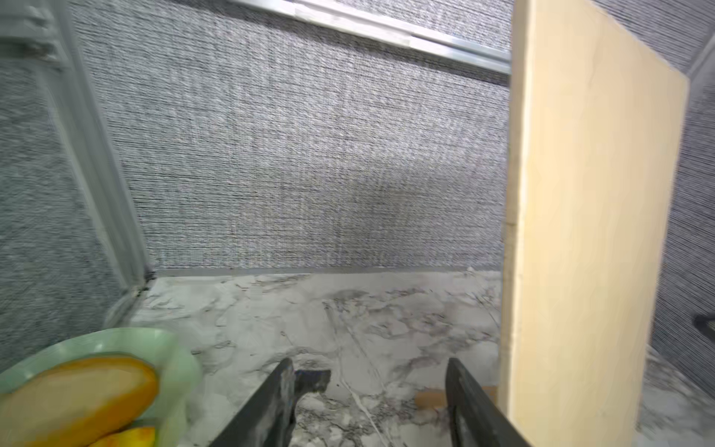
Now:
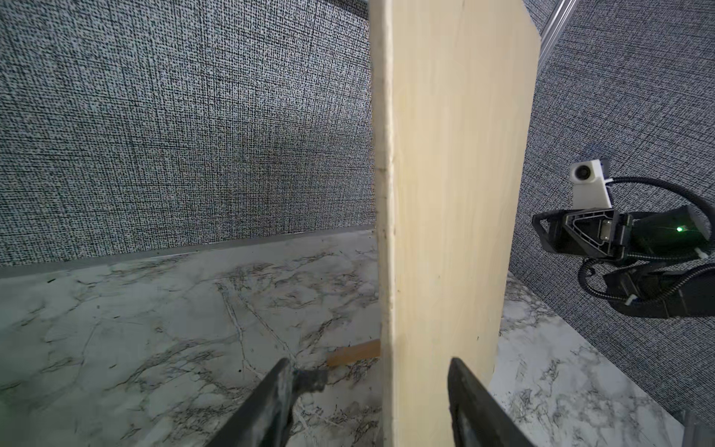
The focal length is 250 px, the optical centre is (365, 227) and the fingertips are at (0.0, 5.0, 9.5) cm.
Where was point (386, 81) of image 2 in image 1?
[521, 157]
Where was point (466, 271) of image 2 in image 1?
[589, 329]
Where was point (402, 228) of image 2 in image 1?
[526, 275]
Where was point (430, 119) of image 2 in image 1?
[554, 181]
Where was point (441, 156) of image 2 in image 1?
[563, 211]
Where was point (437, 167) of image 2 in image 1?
[559, 221]
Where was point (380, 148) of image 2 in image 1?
[511, 208]
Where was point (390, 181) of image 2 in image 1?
[519, 234]
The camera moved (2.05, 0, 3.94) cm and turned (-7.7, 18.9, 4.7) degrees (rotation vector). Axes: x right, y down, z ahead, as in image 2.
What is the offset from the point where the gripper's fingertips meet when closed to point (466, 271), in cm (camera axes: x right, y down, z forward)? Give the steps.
In image 1: (589, 329)
Lens distortion: small
Without the rotation = (589, 329) rotated by (7.7, -18.9, -4.7) degrees = (471, 265)
Shift in y = 265 - 271 = -6 px, too small to triangulate
Estimated depth ≈ 19.0 cm
Right of the camera ≈ 7.7 cm
Down from the camera ≈ 3.1 cm
From the fingertips = (right, down, depth) - fingertips = (7.7, 3.1, 19.0) - (0.0, 5.0, 9.5) = (7.7, -1.9, 9.5) cm
Between the fingers? no
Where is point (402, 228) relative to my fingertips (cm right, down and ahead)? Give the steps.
In image 1: (526, 275)
Lens distortion: small
Without the rotation = (526, 275) rotated by (7.7, -18.9, -4.7) degrees = (427, 228)
Shift in x = 427 - 402 = 25 px
Pixels from centre = 427 - 365 = 62 px
Depth = (focal length * move right - pixels from centre * move ahead) / shift = (250 * 2.05 - 62 * 3.94) / 25 = (512.5 - 244.28) / 25 = 268.22 / 25 = 10.7 cm
Right of the camera = (x - centre x) * depth / focal length = (402 - 365) * 10.7 / 250 = 1.6 cm
Down from the camera = (y - centre y) * depth / focal length = (228 - 227) * 10.7 / 250 = 0.0 cm
From the fingertips = (right, down, depth) - fingertips = (1.6, 0.0, 10.7) - (0.0, 5.0, 9.5) = (1.6, -5.0, 1.2) cm
Between the fingers? no
